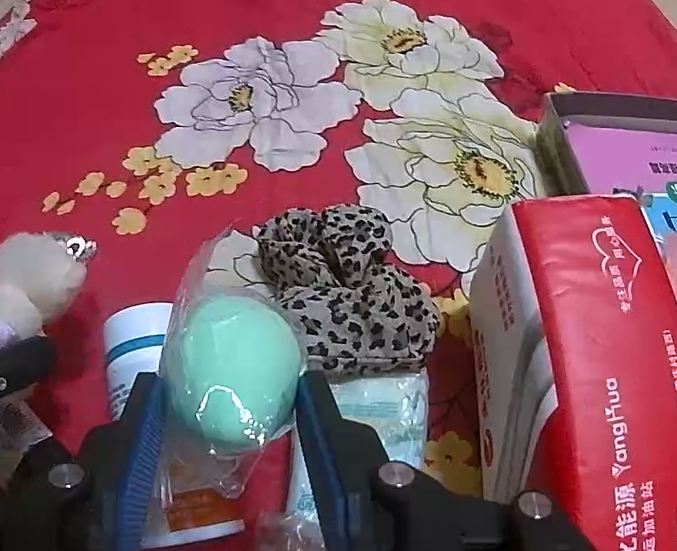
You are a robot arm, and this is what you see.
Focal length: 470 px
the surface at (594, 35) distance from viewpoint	0.374 meters
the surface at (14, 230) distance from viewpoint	0.281 meters
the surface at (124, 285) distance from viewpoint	0.256 meters
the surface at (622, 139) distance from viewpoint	0.292 meters
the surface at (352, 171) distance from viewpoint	0.293 meters
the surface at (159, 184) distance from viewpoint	0.299 meters
